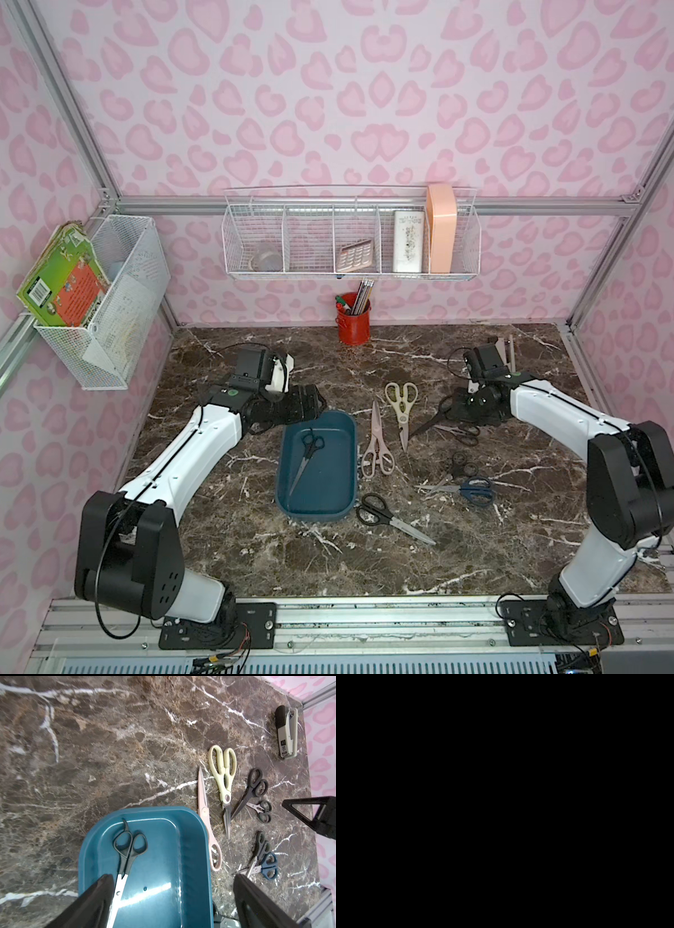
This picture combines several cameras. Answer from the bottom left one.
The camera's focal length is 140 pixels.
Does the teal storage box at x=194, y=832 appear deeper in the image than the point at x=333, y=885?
no
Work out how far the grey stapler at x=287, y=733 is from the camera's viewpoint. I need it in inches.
16.4 in
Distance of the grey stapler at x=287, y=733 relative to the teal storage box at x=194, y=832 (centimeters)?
44.7 cm
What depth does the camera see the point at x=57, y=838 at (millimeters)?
188 mm
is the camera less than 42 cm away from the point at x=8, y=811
yes
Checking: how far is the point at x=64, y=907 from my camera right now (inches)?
7.4 in
